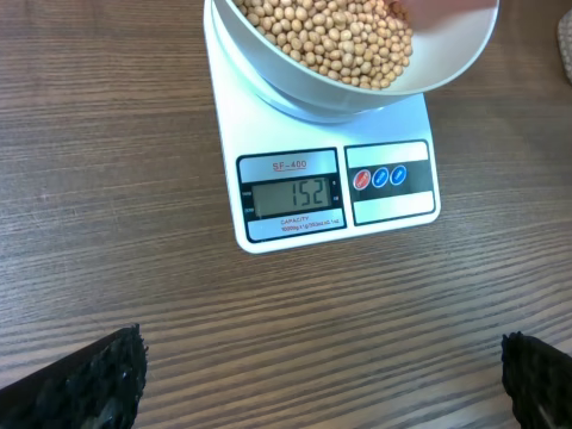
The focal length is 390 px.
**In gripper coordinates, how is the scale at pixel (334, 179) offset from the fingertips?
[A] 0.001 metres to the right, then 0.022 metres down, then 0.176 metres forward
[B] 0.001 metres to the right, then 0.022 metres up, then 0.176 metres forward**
A

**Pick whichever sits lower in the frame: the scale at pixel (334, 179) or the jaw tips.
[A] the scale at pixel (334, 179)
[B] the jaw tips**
B

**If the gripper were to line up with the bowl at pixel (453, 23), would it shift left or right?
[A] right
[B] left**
A

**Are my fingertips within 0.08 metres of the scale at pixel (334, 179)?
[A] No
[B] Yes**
A

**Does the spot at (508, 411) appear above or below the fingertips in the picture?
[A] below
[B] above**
A

